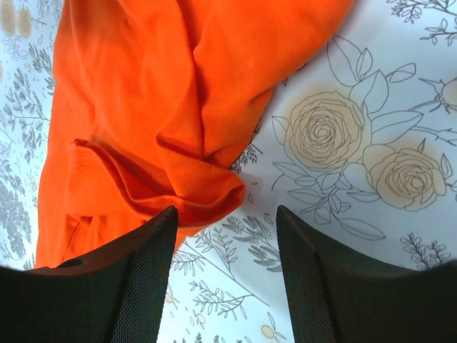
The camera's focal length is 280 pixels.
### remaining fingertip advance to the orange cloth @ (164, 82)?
58 mm.

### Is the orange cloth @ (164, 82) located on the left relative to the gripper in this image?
Yes.

